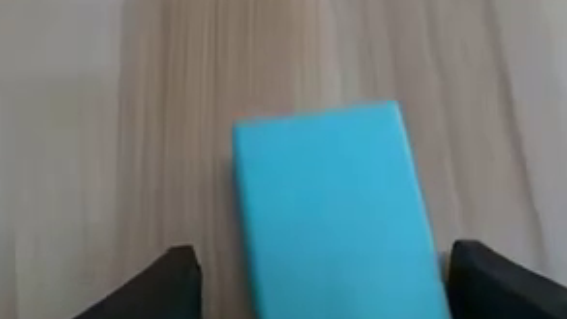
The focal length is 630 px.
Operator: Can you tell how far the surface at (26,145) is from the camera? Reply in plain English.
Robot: It's about 0.114 metres away.
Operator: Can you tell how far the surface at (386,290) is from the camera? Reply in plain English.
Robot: It's about 0.088 metres away.
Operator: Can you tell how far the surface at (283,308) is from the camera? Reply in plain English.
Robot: It's about 0.088 metres away.
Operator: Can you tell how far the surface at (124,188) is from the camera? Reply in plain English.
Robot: It's about 0.111 metres away.
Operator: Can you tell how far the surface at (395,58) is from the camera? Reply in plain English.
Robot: It's about 0.118 metres away.
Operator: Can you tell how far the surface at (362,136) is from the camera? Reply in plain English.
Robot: It's about 0.093 metres away.
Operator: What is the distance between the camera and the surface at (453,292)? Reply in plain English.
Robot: Close to 0.104 metres.
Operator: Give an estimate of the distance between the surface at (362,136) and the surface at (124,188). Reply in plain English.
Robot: Looks like 0.044 metres.
